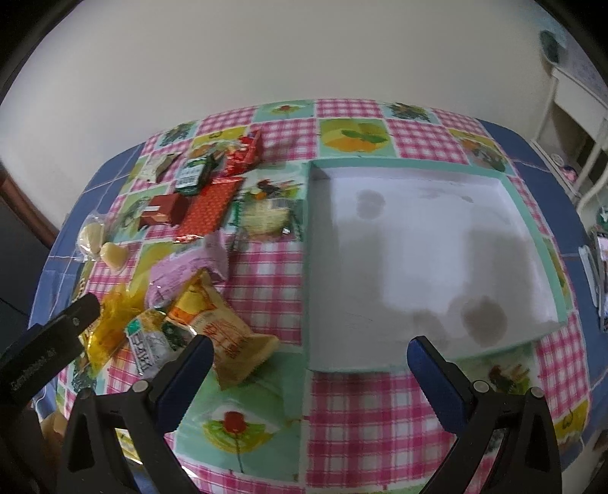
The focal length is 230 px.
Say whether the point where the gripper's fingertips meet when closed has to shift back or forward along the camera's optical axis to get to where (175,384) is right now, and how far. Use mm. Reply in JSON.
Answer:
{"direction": "back", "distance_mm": 61}

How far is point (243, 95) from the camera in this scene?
39.0cm

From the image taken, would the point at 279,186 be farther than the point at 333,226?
Yes

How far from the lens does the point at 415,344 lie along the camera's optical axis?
0.09 meters

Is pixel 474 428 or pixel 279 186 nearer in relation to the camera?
pixel 474 428

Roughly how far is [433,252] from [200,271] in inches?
9.15

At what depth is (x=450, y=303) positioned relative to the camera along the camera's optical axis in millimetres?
193

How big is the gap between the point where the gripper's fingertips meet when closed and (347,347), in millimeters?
73

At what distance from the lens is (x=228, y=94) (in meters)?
0.38

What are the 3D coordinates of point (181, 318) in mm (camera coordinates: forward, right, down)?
(165, -101, 41)

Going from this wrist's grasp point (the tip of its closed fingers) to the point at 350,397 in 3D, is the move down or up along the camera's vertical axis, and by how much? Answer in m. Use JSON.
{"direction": "down", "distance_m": 0.068}

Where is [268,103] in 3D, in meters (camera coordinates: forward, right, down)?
(0.408, -0.086, -0.353)

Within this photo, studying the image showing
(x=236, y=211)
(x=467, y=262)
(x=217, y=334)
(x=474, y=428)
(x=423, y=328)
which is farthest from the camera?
(x=236, y=211)

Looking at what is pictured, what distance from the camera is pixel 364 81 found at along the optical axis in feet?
1.17

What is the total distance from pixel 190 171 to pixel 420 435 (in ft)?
1.38

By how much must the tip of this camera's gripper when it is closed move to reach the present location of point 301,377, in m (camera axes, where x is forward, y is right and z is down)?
(0.051, -0.007, 0.054)

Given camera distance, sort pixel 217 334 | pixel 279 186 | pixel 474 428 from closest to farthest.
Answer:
pixel 474 428 → pixel 217 334 → pixel 279 186

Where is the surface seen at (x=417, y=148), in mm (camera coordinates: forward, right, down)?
(304, 171, -186)

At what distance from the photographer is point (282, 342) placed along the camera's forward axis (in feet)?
0.65

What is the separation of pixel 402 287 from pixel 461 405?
0.521ft

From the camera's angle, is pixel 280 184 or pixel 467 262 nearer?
pixel 467 262

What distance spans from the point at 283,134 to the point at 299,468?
43.6 cm

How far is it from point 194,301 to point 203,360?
0.10m

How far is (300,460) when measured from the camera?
13.8 centimetres

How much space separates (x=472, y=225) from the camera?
231 mm

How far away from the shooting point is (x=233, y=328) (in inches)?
6.66
